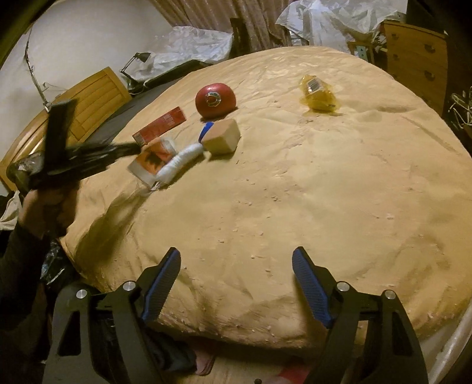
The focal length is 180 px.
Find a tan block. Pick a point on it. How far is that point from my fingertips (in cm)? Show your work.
Where the fingertips would meet: at (236, 249), depth ≈ 12.9 cm
Tan block: at (222, 136), depth ≈ 21.7 cm
Forward = object depth - fingertip depth = 21.7 - 12.9 = 8.8 cm
Right of the fingertips ≈ -1.7 cm
Down from the fingertips ≈ -11.5 cm
Distance = √(forward² + right² + down²) = √(8.8² + (-1.7)² + (-11.5)²) = 14.6 cm
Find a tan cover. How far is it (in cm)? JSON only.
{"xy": [295, 192], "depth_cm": 16.4}
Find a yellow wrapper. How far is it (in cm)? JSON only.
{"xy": [319, 93], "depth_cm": 20.6}
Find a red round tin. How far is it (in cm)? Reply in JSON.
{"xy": [215, 99], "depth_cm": 28.2}
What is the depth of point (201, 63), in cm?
137.4
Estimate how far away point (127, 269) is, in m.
0.18
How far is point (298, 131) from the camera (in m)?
0.22
